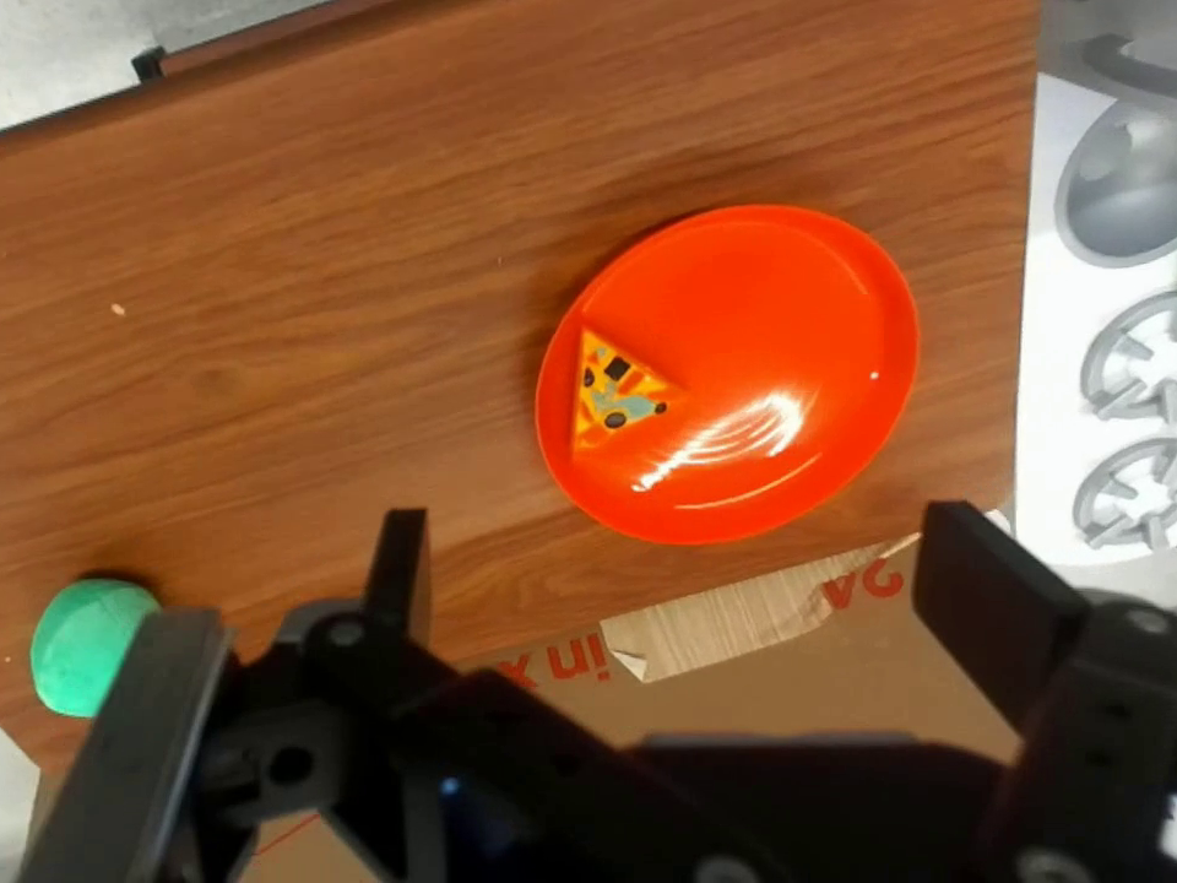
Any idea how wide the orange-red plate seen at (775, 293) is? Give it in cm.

approx. 19.1 cm

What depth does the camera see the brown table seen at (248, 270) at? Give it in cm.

approx. 39.3 cm

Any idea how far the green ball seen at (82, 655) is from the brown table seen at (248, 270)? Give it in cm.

approx. 20.2 cm

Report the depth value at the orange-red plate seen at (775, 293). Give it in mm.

approx. 432 mm

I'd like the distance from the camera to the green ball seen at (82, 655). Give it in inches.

approx. 16.9 in

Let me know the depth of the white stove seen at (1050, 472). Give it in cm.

approx. 94.0 cm

